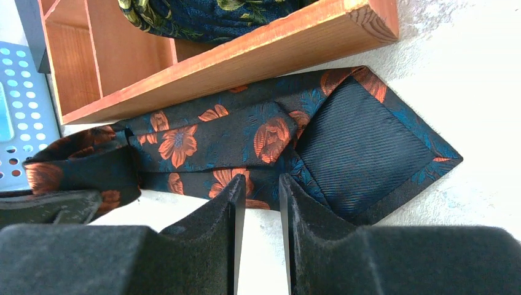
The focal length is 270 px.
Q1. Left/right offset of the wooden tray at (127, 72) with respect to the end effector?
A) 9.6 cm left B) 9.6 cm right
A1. A) 9.6 cm left

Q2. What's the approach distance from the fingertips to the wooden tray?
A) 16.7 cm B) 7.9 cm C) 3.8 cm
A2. B) 7.9 cm

